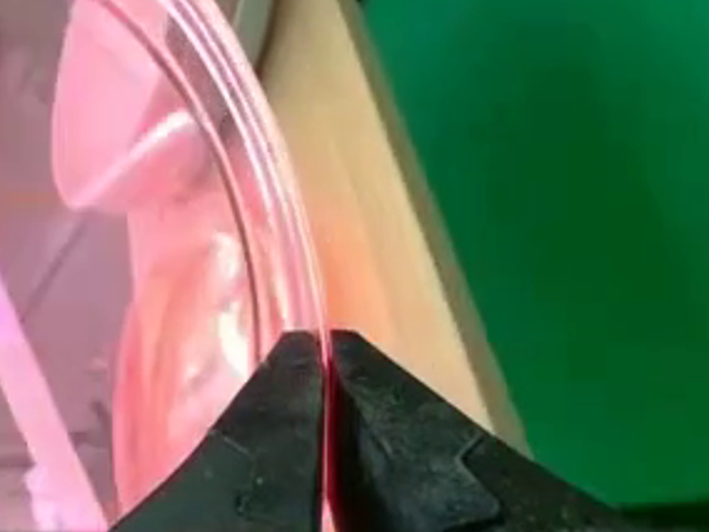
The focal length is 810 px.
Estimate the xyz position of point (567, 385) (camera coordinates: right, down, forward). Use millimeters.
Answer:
(95, 54, 384)

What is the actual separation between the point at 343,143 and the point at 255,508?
0.765 ft

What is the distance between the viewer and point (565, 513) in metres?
0.064

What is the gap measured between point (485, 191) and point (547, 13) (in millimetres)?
95

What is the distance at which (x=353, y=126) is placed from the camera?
28.3cm

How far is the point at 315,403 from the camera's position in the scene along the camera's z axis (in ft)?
0.273

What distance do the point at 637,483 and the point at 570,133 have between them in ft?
0.530

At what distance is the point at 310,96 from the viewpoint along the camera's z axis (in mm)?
308

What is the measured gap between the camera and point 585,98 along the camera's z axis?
0.398 meters

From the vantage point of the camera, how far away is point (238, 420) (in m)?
0.078

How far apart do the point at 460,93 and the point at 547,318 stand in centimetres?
14.3

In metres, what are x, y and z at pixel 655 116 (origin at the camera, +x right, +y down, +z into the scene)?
(0.129, -0.066, 0.368)

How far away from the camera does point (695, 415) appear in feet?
1.103

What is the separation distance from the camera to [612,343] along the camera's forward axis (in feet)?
1.210

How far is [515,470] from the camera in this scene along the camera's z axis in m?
0.070

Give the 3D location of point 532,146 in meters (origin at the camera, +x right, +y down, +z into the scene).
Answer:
(0.088, -0.061, 0.419)

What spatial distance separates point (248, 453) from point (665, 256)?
31.6 centimetres
